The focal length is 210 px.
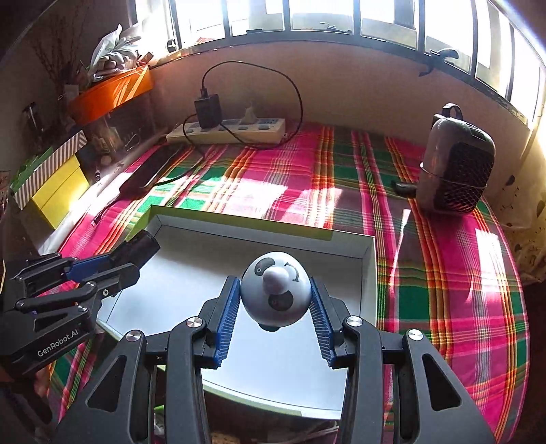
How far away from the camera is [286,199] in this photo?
0.26 metres

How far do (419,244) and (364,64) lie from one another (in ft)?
1.17

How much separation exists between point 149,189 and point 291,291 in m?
0.31

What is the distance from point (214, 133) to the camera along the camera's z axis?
37.1 centimetres

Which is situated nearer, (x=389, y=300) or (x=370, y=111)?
(x=389, y=300)

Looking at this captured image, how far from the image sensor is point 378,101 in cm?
34.0

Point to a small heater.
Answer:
[456,167]

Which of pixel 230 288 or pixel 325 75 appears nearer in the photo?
pixel 230 288

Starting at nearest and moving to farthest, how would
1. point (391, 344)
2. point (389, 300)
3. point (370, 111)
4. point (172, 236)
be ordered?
point (391, 344) → point (389, 300) → point (172, 236) → point (370, 111)

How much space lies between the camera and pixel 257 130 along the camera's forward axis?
0.35 meters

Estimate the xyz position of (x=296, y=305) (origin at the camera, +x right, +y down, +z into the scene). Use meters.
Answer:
(0.013, 0.039, 0.102)

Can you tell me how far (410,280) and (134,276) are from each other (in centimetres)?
25.3

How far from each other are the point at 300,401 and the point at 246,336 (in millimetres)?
70

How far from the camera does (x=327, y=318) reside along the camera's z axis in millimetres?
82

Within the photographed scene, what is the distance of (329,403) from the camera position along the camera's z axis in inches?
4.40

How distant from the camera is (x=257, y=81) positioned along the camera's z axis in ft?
1.26

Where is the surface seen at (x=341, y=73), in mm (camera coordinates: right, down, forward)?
(142, -315, 323)

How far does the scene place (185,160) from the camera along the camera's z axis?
1.168 feet
